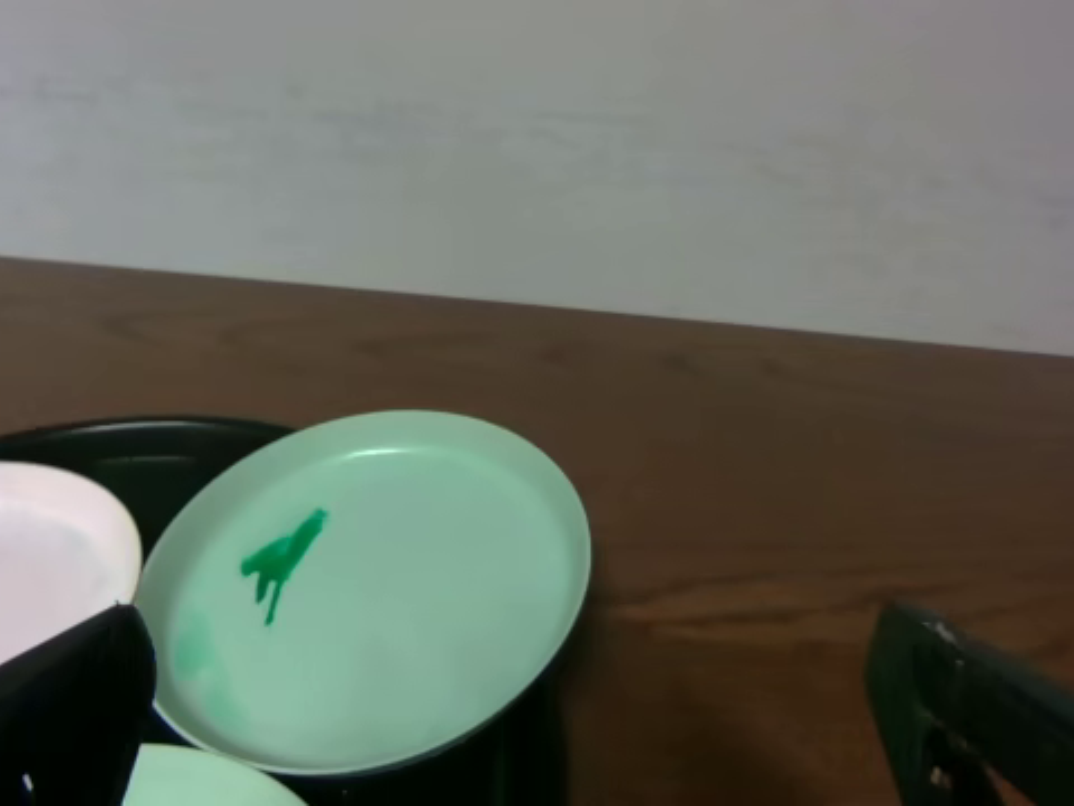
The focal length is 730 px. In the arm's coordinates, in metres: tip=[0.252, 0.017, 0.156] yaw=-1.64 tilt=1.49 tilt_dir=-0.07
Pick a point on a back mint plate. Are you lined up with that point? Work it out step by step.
Back mint plate: pixel (370, 585)
Going straight down, the gripper lands: below the picture
Offset right in the picture ≈ -0.048 m
Offset up in the picture ≈ 0.164 m
Picture right, in the arm's axes = (cos(yaw), sin(yaw)) = (cos(-1.64), sin(-1.64)) = (-0.069, -0.998)
Picture up, in the arm's axes = (-sin(yaw), cos(yaw)) = (0.998, -0.069)
Move = offset right × picture right + offset up × picture up = -0.048 × (-0.069, -0.998) + 0.164 × (0.998, -0.069) = (0.167, 0.037) m
Goal = tip + move = (0.252, 0.017) + (0.167, 0.037) = (0.419, 0.054) m
Length of the move = √(0.167² + 0.037²) = 0.171 m
Lined up (within 0.02 m)? 0.171 ≥ 0.02, so no
